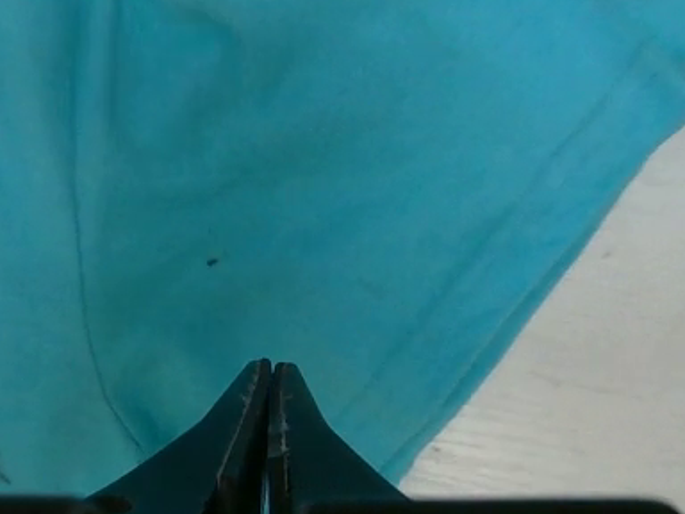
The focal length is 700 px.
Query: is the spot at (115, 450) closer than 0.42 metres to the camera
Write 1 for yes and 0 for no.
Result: 1
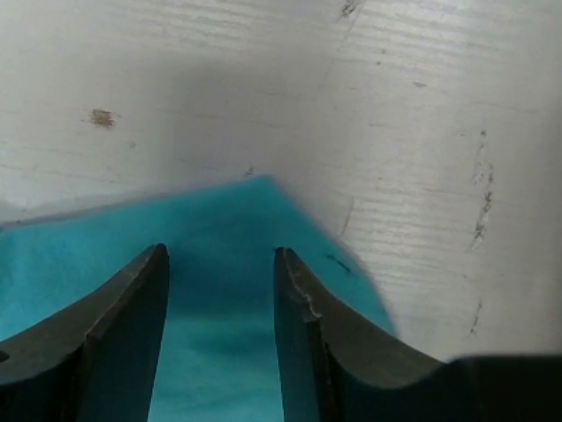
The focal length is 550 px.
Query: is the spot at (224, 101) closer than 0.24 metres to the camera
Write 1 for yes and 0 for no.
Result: 1
